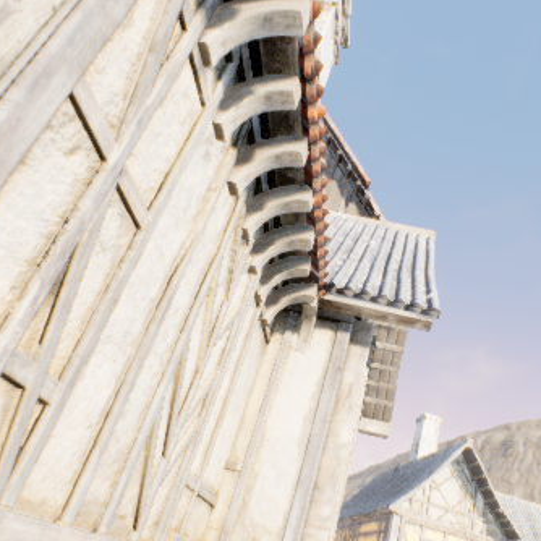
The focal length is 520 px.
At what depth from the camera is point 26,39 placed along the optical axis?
1.86 metres

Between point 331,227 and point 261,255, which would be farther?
point 331,227

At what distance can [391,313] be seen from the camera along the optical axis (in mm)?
5581

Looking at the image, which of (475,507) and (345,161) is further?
(475,507)

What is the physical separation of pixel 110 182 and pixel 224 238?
1.56 meters

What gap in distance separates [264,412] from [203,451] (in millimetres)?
1163

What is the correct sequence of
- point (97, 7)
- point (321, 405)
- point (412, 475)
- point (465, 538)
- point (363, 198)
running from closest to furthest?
point (97, 7)
point (321, 405)
point (363, 198)
point (465, 538)
point (412, 475)

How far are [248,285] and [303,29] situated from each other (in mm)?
2285

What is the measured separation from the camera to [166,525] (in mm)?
3763

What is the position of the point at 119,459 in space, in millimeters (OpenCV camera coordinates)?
(-811, 1048, 2941)

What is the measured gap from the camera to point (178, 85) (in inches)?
111

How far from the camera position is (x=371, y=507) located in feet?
61.4

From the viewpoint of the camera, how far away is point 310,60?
3394mm

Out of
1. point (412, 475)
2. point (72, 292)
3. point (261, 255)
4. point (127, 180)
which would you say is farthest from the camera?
point (412, 475)

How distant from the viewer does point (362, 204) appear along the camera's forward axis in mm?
9981

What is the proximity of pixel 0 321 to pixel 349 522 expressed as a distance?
22300mm

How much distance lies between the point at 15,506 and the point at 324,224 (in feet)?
10.6

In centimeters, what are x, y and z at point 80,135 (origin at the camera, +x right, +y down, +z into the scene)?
(-69, -50, 213)

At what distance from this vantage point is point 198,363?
12.6 feet

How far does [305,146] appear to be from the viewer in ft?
12.7

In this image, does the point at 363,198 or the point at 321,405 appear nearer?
the point at 321,405

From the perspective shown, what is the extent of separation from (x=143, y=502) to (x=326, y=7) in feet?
32.2

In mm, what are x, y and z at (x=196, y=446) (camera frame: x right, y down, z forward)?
(-550, 1384, 4095)
